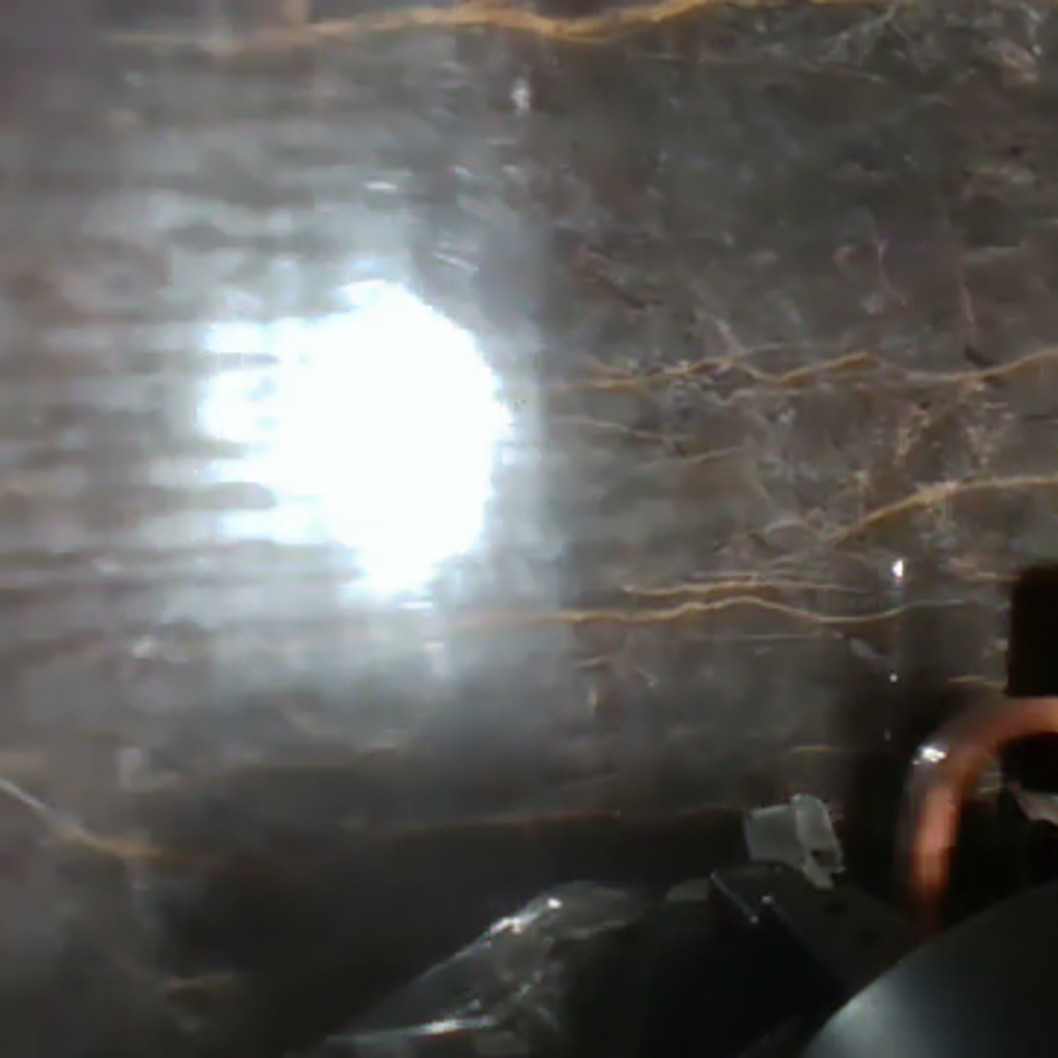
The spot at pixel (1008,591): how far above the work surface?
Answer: 0.0in
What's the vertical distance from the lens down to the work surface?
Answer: 8.7in
